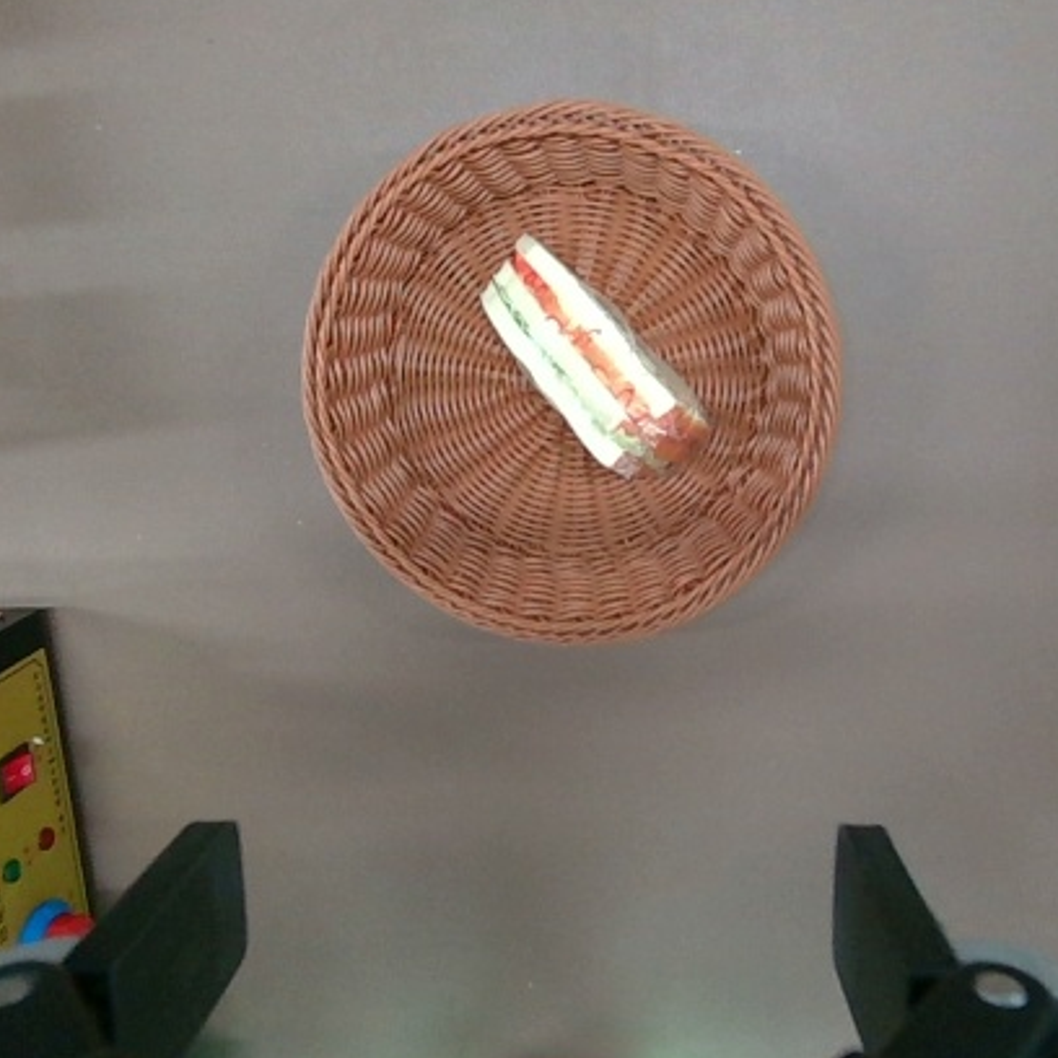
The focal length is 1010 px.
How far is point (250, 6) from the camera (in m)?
0.557
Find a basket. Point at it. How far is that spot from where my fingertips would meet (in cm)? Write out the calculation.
Where the fingertips would meet: at (547, 838), depth ≈ 16.3 cm
Basket: at (408, 488), depth ≈ 59.8 cm
Ahead = object depth − fingertip depth = 59.8 − 16.3 = 43.5 cm
Right of the fingertips ≈ -11.4 cm
Down from the fingertips ≈ -6.9 cm
Distance = √(ahead² + right² + down²) = √(43.5² + (-11.4)² + (-6.9)²) = 45.5 cm
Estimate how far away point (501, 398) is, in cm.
59.0
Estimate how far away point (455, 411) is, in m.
0.594
